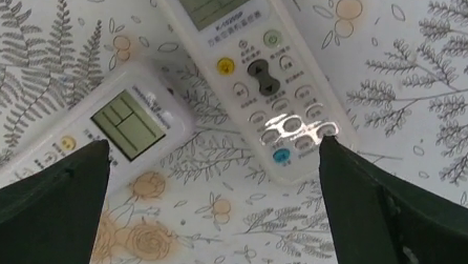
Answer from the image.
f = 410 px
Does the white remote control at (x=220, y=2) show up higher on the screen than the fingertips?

yes

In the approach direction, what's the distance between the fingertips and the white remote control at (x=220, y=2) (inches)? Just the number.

2.8

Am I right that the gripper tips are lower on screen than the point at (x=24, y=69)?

yes

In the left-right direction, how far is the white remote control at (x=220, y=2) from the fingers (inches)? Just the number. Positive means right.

0.1

